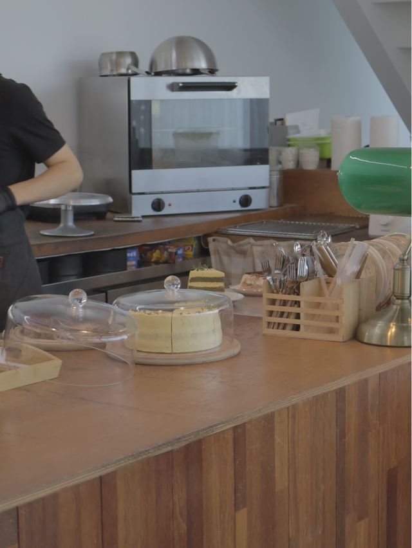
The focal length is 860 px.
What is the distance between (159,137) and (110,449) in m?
2.59

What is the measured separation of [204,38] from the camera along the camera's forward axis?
4.45 meters

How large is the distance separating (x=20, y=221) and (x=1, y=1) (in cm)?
159

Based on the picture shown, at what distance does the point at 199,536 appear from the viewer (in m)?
1.30

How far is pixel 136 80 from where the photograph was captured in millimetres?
3525

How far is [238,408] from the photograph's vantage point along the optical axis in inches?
53.9

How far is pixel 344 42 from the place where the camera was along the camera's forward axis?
5.39m

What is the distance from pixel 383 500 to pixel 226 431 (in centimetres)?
50

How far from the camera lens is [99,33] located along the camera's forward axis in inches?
157

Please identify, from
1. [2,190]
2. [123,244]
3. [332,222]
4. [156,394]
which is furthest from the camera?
[332,222]

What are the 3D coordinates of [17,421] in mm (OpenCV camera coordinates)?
(-284, 223, 1299)

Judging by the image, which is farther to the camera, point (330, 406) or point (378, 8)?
point (378, 8)

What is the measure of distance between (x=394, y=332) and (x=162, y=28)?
9.50 ft

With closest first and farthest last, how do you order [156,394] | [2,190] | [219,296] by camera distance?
[156,394] < [219,296] < [2,190]

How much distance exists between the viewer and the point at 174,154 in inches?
145

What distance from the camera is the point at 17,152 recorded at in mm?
2387

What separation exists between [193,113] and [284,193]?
0.79 meters

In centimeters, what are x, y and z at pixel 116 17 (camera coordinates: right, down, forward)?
(-42, -121, 406)

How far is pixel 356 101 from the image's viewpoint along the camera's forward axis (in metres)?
5.59

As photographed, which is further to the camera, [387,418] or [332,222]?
[332,222]

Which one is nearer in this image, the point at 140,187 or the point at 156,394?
the point at 156,394

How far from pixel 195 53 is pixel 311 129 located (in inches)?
48.1

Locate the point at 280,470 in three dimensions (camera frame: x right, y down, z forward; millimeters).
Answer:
(124, 326, 1425)
